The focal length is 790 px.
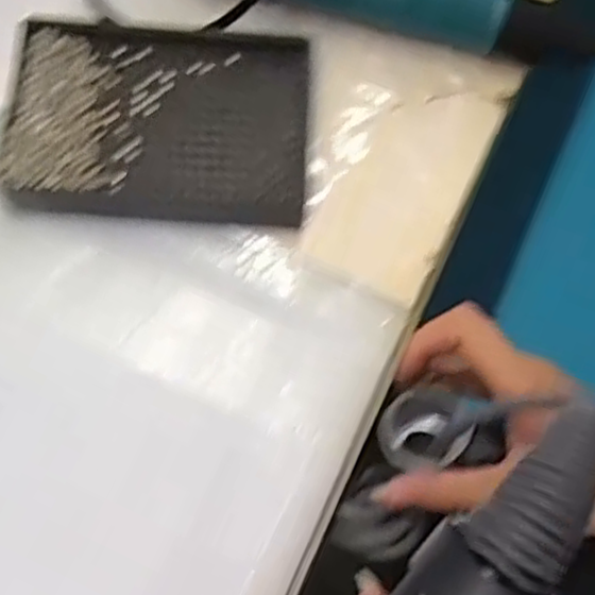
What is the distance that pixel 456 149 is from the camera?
39.9 cm

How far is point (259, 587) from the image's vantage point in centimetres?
33.0

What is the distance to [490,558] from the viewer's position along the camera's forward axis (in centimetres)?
16.4

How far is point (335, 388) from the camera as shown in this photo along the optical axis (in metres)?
0.351

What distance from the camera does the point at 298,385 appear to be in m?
0.350

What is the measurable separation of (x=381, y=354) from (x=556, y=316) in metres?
0.849

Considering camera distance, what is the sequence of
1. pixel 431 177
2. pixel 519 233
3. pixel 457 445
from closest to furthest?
pixel 457 445, pixel 431 177, pixel 519 233

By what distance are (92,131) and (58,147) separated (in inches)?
0.69

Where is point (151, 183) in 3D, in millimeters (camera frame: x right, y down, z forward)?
(-67, -52, 360)

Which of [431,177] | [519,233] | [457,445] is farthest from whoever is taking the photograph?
[519,233]

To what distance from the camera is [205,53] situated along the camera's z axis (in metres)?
0.381

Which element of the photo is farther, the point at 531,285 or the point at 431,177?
the point at 531,285

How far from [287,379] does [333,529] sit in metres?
0.073

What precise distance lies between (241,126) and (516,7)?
0.147 m

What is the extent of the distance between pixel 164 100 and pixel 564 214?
784 mm

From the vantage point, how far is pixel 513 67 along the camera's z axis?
1.343 ft

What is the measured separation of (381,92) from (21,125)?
0.172m

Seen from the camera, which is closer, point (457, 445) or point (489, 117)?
point (457, 445)

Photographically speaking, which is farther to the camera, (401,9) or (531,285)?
(531,285)

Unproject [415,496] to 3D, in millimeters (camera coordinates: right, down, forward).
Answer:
(53, 90, 356)

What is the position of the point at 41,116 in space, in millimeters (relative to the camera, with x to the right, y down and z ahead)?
(-117, -83, 358)

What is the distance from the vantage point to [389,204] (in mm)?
384

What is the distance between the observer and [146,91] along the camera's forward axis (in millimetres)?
374
